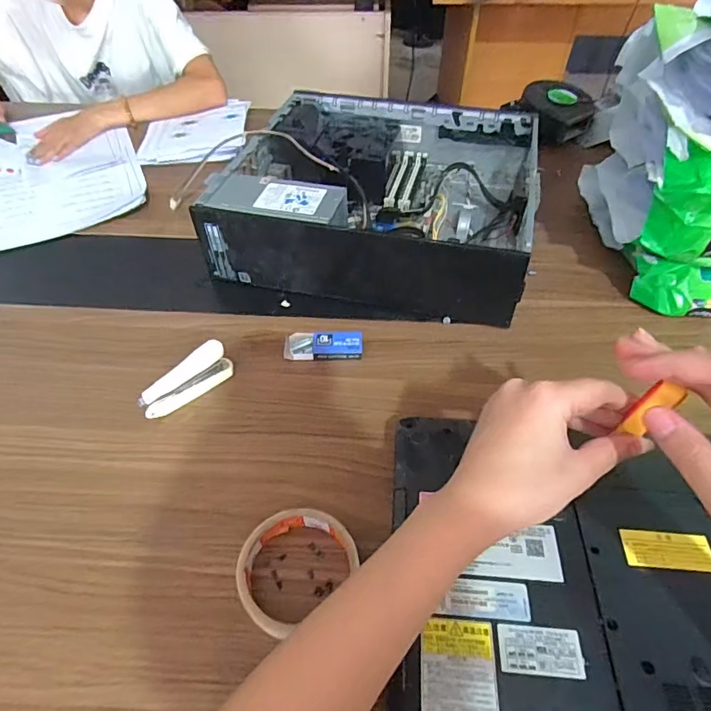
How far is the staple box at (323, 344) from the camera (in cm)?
50.7
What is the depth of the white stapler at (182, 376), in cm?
45.9
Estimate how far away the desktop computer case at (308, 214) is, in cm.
63.7
